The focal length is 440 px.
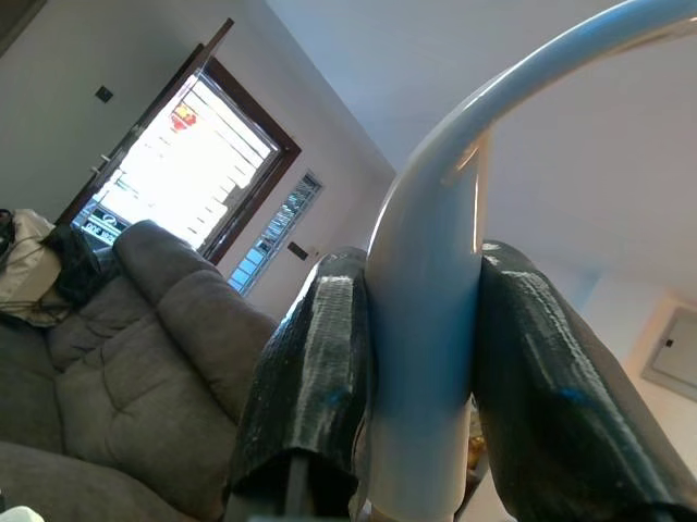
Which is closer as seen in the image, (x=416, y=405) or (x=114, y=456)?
(x=416, y=405)

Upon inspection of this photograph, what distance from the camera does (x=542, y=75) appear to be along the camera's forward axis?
0.062 meters

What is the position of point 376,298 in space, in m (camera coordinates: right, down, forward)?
(0.005, 0.007, 0.077)

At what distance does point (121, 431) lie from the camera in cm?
91.0

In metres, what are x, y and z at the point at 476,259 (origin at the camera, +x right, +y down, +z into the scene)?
(0.022, 0.001, 0.075)

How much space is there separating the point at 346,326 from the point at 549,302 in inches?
1.21

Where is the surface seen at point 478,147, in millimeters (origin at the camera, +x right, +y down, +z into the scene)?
(20, -16, 67)

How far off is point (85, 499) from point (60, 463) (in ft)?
0.282

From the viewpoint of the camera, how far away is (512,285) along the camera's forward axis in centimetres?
6.9

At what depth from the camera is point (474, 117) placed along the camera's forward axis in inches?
2.57

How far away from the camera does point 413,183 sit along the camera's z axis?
0.070m

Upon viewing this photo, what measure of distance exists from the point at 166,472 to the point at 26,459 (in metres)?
0.266

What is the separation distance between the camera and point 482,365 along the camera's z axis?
73 millimetres

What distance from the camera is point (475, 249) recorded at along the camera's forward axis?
74 millimetres

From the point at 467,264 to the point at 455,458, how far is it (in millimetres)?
44

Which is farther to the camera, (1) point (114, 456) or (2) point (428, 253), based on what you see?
(1) point (114, 456)

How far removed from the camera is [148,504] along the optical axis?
81.4 cm

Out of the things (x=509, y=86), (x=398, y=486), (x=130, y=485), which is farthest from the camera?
(x=130, y=485)

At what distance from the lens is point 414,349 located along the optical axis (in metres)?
0.077

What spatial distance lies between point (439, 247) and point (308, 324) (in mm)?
24

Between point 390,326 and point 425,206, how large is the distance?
0.022m

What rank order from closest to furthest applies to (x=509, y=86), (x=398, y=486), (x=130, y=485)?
1. (x=509, y=86)
2. (x=398, y=486)
3. (x=130, y=485)
